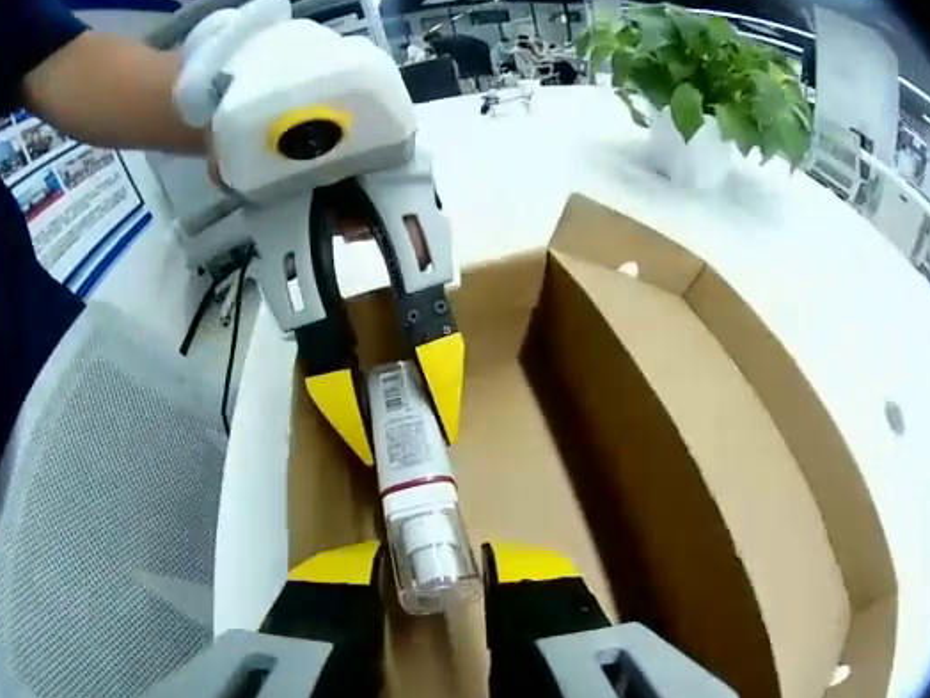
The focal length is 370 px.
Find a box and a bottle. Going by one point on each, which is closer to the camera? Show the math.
Box: pixel (648, 439), depth: about 14.2 cm
Bottle: pixel (432, 555), depth: about 11.1 cm
Comparison: 11.1 < 14.2
Closer: bottle
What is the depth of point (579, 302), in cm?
18.5
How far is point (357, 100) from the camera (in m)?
0.09
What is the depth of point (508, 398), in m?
0.25
